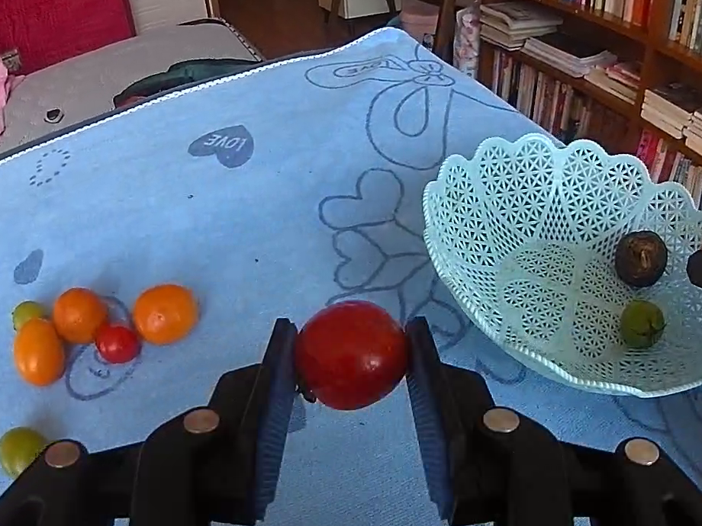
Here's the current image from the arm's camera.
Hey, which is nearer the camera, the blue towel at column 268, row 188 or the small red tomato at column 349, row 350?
the small red tomato

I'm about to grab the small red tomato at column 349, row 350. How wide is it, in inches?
about 1.0 in

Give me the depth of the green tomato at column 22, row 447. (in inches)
about 7.3 in

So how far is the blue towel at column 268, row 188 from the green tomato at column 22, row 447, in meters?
about 0.270 m

